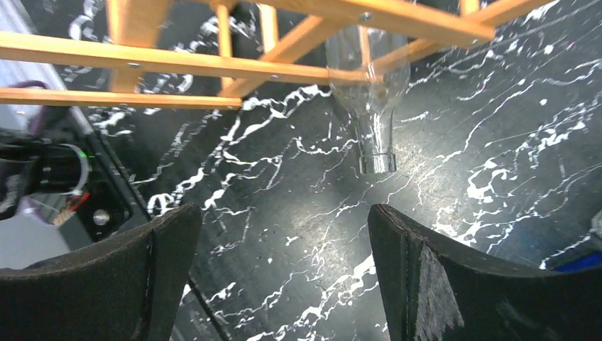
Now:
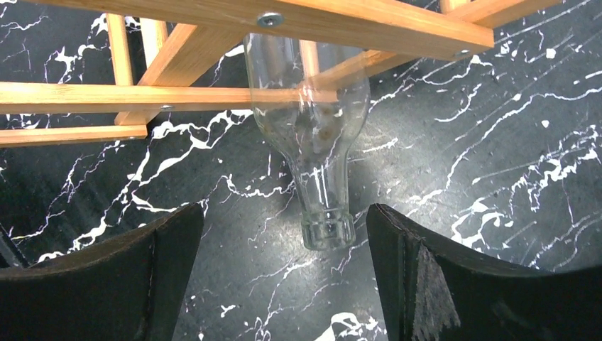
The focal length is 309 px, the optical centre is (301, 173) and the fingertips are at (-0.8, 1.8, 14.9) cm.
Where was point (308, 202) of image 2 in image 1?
[365, 141]
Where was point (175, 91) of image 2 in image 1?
[282, 66]
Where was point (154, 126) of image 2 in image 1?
[244, 100]
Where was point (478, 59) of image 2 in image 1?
[492, 53]
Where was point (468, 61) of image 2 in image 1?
[484, 55]
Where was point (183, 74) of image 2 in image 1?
[292, 54]
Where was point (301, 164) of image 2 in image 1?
[362, 114]
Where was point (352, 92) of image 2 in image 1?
[398, 69]
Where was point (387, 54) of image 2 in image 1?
[423, 44]
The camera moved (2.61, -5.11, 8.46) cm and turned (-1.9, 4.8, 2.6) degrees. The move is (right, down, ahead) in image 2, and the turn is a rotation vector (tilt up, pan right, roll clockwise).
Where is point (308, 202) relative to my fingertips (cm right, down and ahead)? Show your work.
In image 1: (365, 141)
Lens distortion: small
With the camera's turn undone = (365, 141) rotated by (1.9, -4.8, -2.6) degrees = (337, 129)
Disparity in y = 129 - 202 = -73 px
Pixels from centre = 129 - 173 = -44 px
Depth = (focal length * move down - pixels from centre * move ahead) / disparity = (309 * (-5.11) - (-44) * 8.46) / (-73) = (-1578.99 - (-372.24)) / (-73) = -1206.75 / (-73) = 16.5 cm
Right of the camera = (x - centre x) * depth / focal length = (308 - 301) * 16.5 / 309 = 0.4 cm
Down from the camera = (y - centre y) * depth / focal length = (202 - 173) * 16.5 / 309 = 1.5 cm
From the fingertips = (right, down, depth) - fingertips = (0.4, 1.5, 16.5) - (-0.8, 1.8, 14.9) = (1.2, -0.3, 1.6) cm
If I closed now, would that point be between the fingertips? maybe
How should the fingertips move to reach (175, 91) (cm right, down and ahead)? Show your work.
In image 1: (282, 66)
Lens distortion: small
With the camera's turn undone = (282, 66) rotated by (1.9, -4.8, -2.6) degrees = (250, 55)
Disparity in x = 250 - 175 = 75 px
Pixels from centre = 250 - 301 = -51 px
Depth = (focal length * move right - pixels from centre * move ahead) / disparity = (309 * 2.61 - (-51) * 8.46) / 75 = (806.49 - (-431.46)) / 75 = 1237.95 / 75 = 16.5 cm
Right of the camera = (x - centre x) * depth / focal length = (175 - 301) * 16.5 / 309 = -6.7 cm
Down from the camera = (y - centre y) * depth / focal length = (91 - 173) * 16.5 / 309 = -4.4 cm
From the fingertips = (right, down, depth) - fingertips = (-6.7, -4.4, 16.5) - (-0.8, 1.8, 14.9) = (-5.9, -6.2, 1.6) cm
If I closed now, would that point be between the fingertips? no
